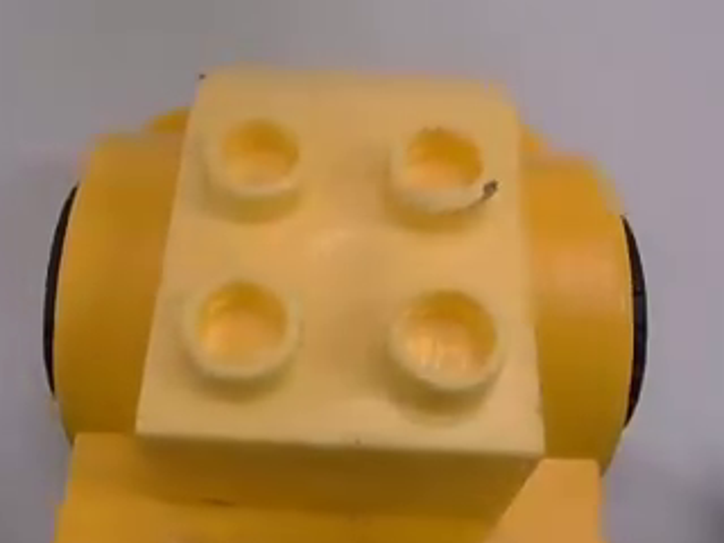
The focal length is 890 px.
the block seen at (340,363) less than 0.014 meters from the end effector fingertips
No
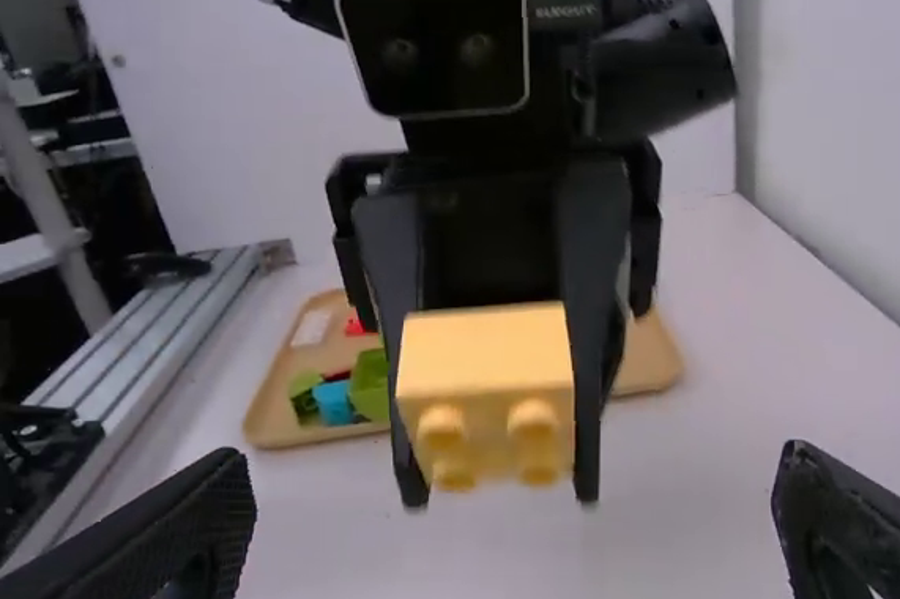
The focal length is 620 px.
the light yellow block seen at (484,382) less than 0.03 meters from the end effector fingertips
Yes
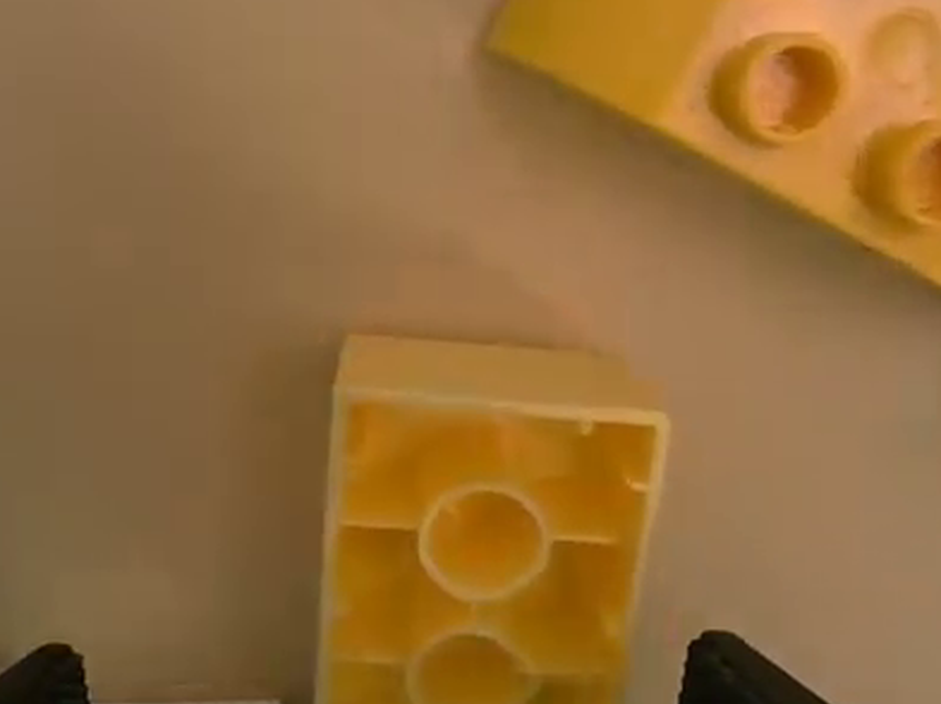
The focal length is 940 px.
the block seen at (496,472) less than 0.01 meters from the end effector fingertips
No
